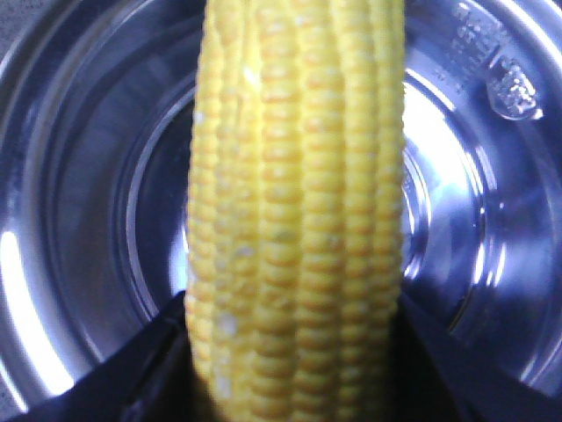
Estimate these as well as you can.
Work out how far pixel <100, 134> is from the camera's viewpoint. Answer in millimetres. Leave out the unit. 185
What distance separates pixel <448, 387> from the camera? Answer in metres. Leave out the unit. 0.066
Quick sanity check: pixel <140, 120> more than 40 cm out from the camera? Nope.
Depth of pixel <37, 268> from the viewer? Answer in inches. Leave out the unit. 5.7
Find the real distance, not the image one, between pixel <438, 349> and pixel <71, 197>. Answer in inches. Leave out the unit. 5.7
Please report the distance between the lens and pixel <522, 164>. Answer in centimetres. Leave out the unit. 19.3
